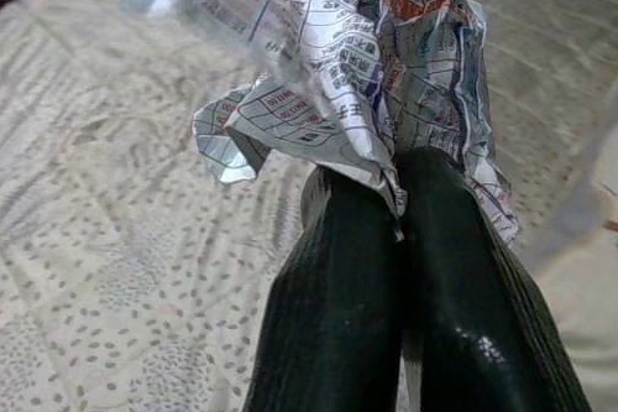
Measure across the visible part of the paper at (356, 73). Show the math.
Real size ≈ 7.7 cm
Edge pixels: (210, 167), (470, 1)
Size in the image = √((470 - 210)² + (167 - 1)²) = 308 px
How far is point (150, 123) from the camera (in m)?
0.627
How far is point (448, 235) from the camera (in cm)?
6.5
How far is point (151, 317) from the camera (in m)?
0.439
